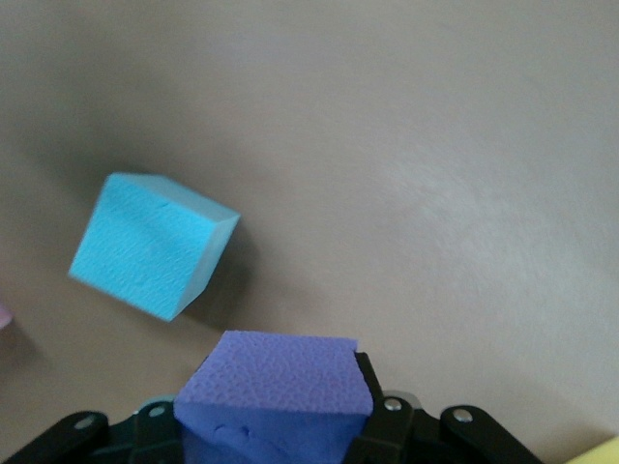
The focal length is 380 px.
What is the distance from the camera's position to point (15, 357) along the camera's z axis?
0.264 metres

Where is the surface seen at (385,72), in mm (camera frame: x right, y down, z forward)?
(46, -101, 232)

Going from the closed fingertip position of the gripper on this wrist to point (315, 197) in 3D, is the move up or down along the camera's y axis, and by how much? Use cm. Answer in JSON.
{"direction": "up", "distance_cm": 8.3}

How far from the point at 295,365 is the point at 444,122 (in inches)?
7.12

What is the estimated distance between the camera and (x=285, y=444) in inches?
4.18

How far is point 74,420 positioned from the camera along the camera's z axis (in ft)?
0.339

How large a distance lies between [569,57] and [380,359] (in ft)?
0.743

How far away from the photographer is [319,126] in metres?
0.238

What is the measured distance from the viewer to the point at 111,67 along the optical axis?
0.237 metres

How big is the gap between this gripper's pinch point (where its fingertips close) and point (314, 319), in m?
0.092

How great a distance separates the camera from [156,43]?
234mm

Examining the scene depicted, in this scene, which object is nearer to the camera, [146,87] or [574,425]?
[146,87]

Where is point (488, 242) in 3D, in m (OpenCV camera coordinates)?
(0.116, 0.006, 0.245)

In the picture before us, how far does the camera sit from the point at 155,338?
260mm

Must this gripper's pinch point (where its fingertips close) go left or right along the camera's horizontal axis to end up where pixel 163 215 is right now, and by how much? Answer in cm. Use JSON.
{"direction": "left", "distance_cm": 6.2}

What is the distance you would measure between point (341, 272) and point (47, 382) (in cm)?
22.6

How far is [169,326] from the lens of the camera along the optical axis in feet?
0.847

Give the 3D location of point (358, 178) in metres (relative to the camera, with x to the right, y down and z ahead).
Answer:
(0.030, -0.036, 0.242)

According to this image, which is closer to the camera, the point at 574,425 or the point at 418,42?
the point at 418,42

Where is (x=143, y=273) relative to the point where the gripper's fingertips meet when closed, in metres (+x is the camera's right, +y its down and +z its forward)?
(-0.074, -0.040, 0.025)

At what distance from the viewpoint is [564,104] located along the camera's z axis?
9.14 inches

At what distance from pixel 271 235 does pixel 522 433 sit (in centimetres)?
22.5

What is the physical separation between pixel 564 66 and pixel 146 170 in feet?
0.894

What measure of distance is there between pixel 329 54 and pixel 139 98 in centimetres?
12.4
